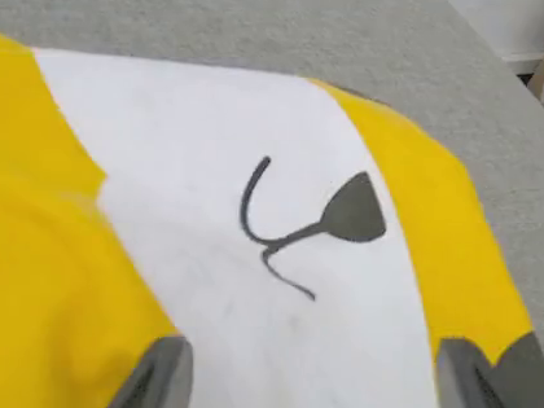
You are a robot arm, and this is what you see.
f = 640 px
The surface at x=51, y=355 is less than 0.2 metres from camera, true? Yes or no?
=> yes
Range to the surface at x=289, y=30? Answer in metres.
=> About 0.284 metres.
